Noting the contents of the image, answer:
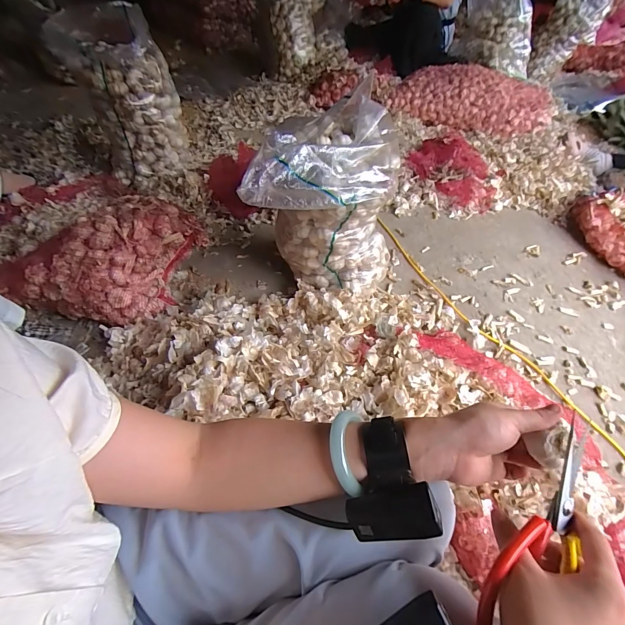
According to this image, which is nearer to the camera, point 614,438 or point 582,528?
point 582,528

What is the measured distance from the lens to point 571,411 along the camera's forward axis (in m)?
0.841

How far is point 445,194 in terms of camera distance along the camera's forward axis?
1.394 meters

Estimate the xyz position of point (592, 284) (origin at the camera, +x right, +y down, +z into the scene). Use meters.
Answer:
(0.938, -0.094, 1.156)

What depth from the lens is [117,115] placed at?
108.6 cm

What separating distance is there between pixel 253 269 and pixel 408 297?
49.8cm

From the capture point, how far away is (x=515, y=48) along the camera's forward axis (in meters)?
2.013

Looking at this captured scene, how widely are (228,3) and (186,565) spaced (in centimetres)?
274.4

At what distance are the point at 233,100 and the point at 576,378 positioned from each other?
1.855 metres

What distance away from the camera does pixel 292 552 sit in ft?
0.992

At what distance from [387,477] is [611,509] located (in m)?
0.658

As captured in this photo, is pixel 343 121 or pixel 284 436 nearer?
pixel 284 436

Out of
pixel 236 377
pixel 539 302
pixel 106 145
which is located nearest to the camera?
pixel 236 377

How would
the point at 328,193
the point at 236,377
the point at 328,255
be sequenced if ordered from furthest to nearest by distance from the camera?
the point at 328,255 → the point at 236,377 → the point at 328,193

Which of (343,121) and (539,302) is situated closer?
(343,121)

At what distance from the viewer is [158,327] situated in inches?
34.12

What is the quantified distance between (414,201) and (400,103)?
0.748 m

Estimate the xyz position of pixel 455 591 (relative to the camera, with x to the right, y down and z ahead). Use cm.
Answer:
(11.6, 22.7, 28.0)

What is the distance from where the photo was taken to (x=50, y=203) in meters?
1.074

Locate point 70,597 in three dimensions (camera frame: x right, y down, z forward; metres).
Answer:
(-0.146, 0.172, 0.207)

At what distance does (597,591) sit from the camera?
222 millimetres

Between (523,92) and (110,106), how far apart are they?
1836 millimetres

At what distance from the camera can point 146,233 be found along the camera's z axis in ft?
2.793
